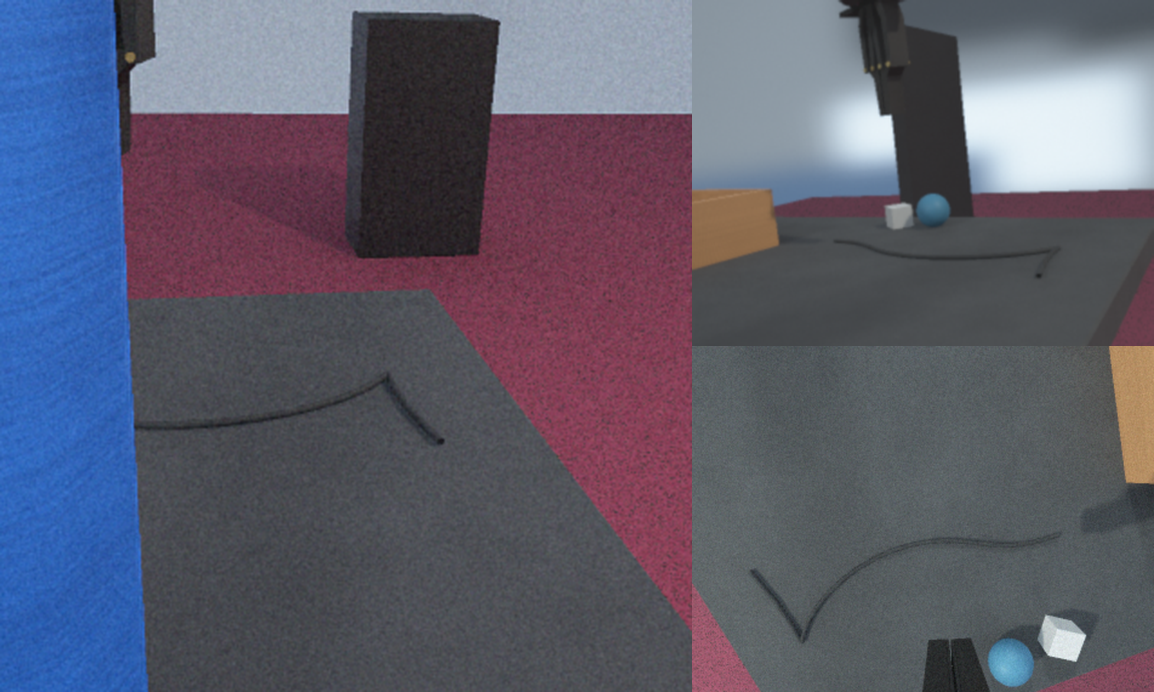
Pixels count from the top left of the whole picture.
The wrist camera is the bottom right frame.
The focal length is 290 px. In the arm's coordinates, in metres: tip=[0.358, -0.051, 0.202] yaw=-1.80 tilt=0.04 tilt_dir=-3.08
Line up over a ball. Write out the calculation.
Ball: pixel (1010, 662)
Going straight down, the gripper lands at: (939, 565)
Gap right in the picture ≈ 0.060 m
Gap up in the picture ≈ -0.081 m
Picture right, in the arm's axes = (cos(yaw), sin(yaw)) = (cos(-1.80), sin(-1.80)) = (-0.227, -0.974)
Picture up, in the arm's axes = (-sin(yaw), cos(yaw)) = (0.974, -0.227)
Move = gap right × picture right + gap up × picture up = 0.060 × (-0.227, -0.974) + (-0.081) × (0.974, -0.227) = (-0.093, -0.040) m
New position = tip + move = (0.358, -0.051) + (-0.093, -0.040) = (0.265, -0.091) m
Distance to move = √((-0.093)² + (-0.040)²) = 0.101 m
Lined up before the move (within 0.02 m)? 0.101 ≥ 0.02, so no
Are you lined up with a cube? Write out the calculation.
Cube: pixel (1061, 638)
Going straight down, the gripper lands at: (939, 565)
Gap right in the picture ≈ 0.110 m
Gap up in the picture ≈ -0.067 m
Picture right, in the arm's axes = (cos(yaw), sin(yaw)) = (cos(-1.80), sin(-1.80)) = (-0.227, -0.974)
Picture up, in the arm's axes = (-sin(yaw), cos(yaw)) = (0.974, -0.227)
Move = gap right × picture right + gap up × picture up = 0.110 × (-0.227, -0.974) + (-0.067) × (0.974, -0.227) = (-0.090, -0.092) m
New position = tip + move = (0.358, -0.051) + (-0.090, -0.092) = (0.268, -0.143) m
Distance to move = √((-0.090)² + (-0.092)²) = 0.129 m
Lined up (within 0.02 m)? 0.129 ≥ 0.02, so no
